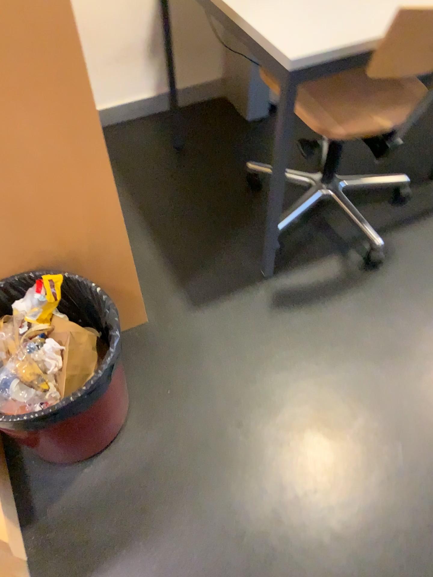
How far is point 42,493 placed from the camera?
1163 mm

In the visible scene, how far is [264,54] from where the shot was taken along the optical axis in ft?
3.44

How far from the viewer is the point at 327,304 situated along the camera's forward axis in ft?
4.91

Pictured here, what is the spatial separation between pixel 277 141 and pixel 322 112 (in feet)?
0.75

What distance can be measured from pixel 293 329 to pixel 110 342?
60 centimetres

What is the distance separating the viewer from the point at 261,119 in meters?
2.08

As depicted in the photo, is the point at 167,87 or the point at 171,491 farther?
the point at 167,87

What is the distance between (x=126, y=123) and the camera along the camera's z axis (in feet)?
6.79

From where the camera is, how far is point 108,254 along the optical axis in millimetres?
1195

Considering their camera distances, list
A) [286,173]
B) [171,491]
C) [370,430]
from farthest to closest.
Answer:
1. [286,173]
2. [370,430]
3. [171,491]

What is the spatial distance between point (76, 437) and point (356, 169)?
1372mm

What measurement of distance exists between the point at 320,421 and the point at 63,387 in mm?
667

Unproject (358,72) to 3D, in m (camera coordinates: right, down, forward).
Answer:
(0.43, -0.63, 1.42)

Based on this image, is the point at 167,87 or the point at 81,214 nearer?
the point at 81,214

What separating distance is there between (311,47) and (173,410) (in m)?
0.95

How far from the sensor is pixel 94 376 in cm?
102

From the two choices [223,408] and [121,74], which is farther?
[121,74]

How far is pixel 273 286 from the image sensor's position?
1.54 m

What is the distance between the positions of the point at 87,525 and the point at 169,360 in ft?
1.52

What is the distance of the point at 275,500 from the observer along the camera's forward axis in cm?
115

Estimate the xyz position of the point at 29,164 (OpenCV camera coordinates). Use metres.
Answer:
(-0.36, -0.23, 0.92)

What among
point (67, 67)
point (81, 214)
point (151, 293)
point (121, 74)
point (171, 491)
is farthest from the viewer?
point (121, 74)

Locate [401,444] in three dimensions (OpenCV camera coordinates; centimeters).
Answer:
(48, 41, 122)
